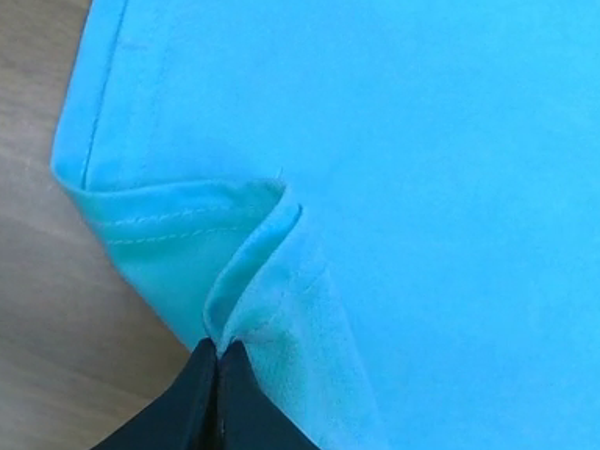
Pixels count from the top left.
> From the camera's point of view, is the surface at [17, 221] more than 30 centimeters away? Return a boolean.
false
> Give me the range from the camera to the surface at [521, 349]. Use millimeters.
209
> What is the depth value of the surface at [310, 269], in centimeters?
18.9
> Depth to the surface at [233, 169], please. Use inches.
7.4
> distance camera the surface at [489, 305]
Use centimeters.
20.7
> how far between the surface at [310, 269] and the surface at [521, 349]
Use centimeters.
7.9
